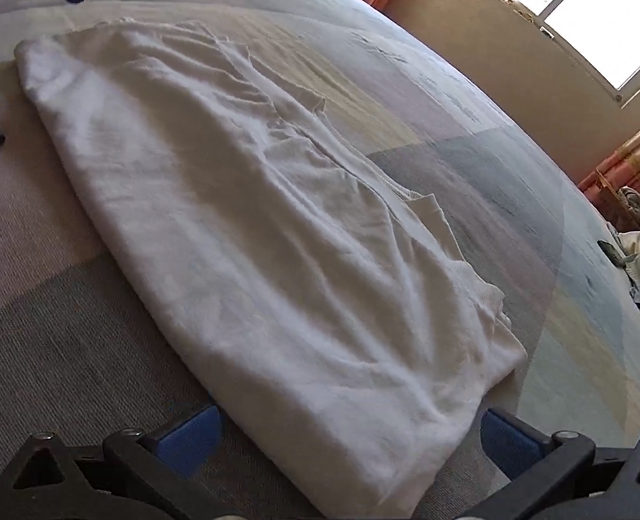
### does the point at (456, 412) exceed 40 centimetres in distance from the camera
No.

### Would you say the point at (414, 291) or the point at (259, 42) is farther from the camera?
The more distant is the point at (259, 42).

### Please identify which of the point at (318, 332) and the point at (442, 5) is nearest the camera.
The point at (318, 332) is closest.

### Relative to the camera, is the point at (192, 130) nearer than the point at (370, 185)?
Yes.

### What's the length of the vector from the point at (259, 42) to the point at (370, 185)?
The distance is about 27.7 centimetres.

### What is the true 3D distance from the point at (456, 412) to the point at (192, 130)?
The distance is about 24.8 centimetres.

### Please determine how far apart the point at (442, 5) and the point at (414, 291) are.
Somewhere around 251.9 centimetres.

